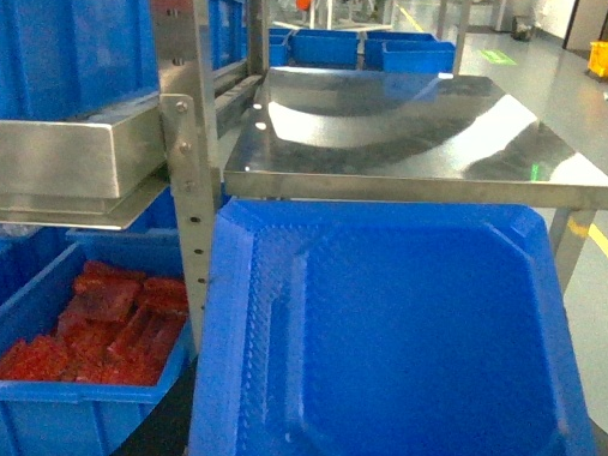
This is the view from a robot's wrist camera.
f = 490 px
| point (x=300, y=84) depth from viewpoint | 42.5in |
| point (x=70, y=172) depth from viewpoint | 17.5in |
| point (x=283, y=89) depth from viewpoint | 41.1in |
| point (x=540, y=243) depth from viewpoint | 2.5in |
| point (x=232, y=12) depth from viewpoint | 43.6in |
| point (x=434, y=286) depth from viewpoint | 2.5in |
